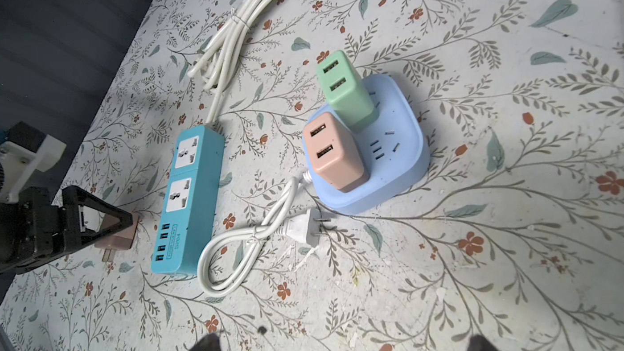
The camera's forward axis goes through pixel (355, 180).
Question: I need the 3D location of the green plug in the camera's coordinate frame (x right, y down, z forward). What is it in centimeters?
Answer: (0.2, -5.7, 21.1)

